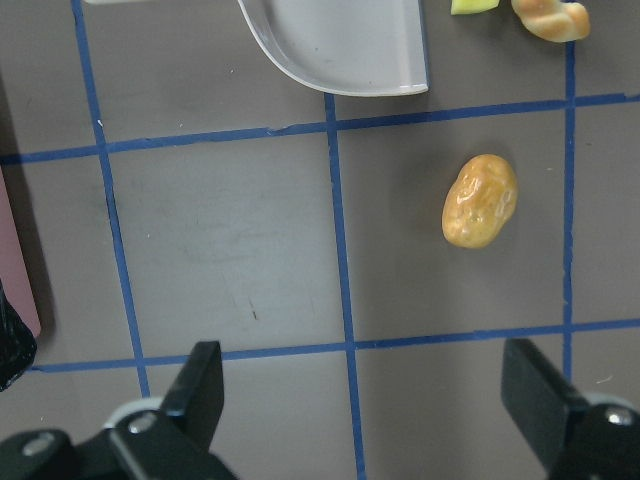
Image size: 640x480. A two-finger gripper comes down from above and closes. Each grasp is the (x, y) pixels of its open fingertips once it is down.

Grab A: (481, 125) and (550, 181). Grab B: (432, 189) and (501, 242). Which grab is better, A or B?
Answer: B

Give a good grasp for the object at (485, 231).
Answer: [[443, 182], [511, 222]]

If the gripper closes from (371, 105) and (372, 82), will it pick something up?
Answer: Yes

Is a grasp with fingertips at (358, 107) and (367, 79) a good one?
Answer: Yes

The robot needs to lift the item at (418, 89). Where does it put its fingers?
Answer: [[367, 80], [368, 107]]

